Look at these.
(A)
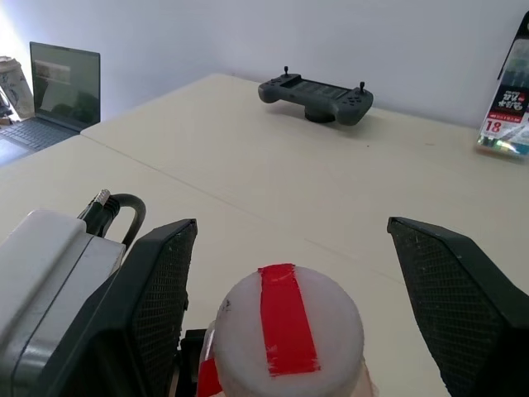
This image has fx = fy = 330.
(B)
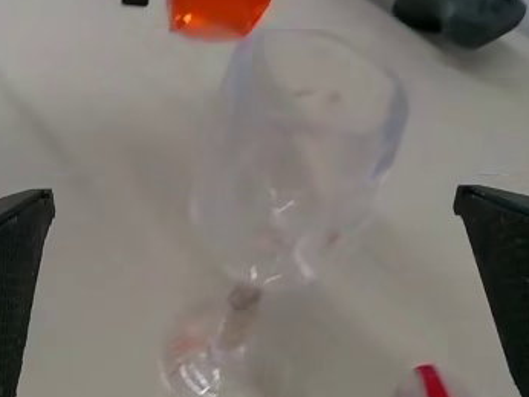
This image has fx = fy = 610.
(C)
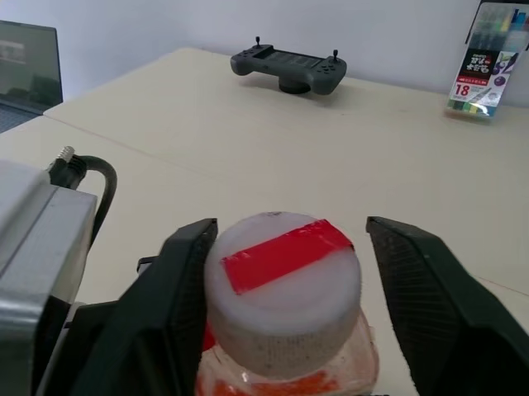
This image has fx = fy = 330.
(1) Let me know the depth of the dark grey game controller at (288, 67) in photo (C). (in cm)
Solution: 55.0 cm.
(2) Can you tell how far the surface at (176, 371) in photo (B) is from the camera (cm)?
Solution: 29.3 cm.
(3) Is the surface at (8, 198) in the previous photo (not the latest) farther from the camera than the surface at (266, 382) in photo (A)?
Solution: Yes.
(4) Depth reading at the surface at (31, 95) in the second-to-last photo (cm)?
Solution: 41.8 cm.
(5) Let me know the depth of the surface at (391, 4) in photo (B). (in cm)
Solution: 65.4 cm.
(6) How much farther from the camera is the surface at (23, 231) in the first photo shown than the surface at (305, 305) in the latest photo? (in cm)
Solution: 2.2 cm.
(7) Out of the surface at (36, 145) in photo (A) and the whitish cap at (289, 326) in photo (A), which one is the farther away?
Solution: The surface at (36, 145) in photo (A).
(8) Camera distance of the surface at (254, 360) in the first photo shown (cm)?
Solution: 7.3 cm.
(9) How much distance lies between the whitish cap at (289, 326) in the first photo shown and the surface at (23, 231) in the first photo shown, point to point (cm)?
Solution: 8.2 cm.
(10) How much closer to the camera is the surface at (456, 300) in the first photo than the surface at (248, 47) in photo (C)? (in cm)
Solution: 66.8 cm.
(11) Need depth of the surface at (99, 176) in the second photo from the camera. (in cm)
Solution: 37.5 cm.
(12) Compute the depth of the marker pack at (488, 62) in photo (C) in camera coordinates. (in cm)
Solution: 46.1 cm.
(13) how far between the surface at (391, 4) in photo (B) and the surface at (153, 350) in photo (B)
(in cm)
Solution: 49.5 cm.
